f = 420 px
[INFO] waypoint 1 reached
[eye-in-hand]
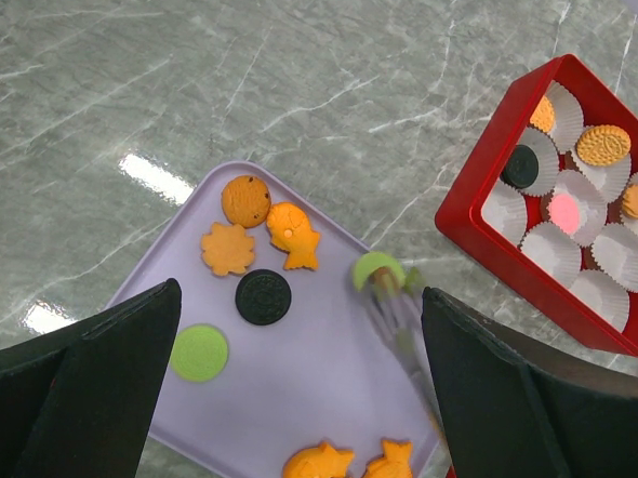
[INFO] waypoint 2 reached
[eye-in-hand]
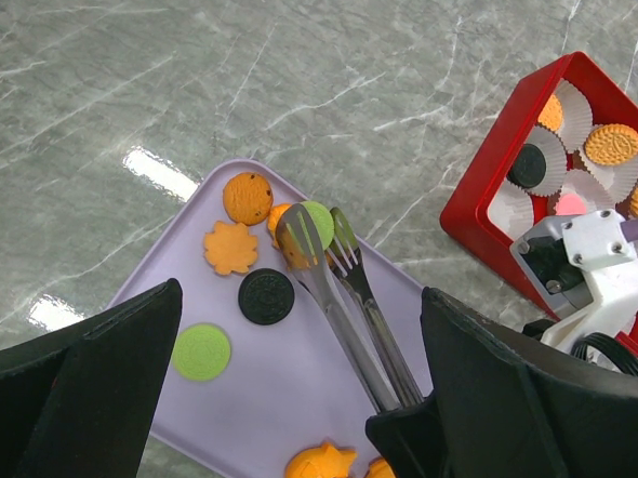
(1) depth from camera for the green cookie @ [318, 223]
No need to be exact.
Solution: I'd estimate 33 centimetres.
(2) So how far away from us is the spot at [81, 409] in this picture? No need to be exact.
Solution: The depth is 9 centimetres.
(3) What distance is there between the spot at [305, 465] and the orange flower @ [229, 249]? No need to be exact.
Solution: That's roughly 19 centimetres.
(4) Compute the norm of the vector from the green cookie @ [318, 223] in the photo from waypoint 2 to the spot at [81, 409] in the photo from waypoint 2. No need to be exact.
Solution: Best guess: 26 centimetres.
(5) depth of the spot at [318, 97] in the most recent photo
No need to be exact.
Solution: About 38 centimetres.
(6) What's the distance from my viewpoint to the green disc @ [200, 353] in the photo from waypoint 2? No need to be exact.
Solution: Estimated at 33 centimetres.
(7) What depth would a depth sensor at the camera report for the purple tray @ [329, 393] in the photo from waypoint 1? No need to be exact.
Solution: It's roughly 37 centimetres from the lens.
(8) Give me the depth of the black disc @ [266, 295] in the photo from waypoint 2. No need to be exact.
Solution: Estimated at 34 centimetres.
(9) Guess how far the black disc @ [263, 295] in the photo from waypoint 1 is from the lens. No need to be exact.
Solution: The camera is 34 centimetres from the black disc @ [263, 295] in the photo from waypoint 1.
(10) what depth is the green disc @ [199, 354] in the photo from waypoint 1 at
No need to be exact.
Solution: Somewhere near 33 centimetres.
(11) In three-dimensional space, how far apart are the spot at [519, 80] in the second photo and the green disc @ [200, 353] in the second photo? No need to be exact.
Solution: About 42 centimetres apart.
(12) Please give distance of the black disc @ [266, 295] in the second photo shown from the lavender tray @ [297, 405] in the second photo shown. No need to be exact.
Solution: Around 10 centimetres, point to point.
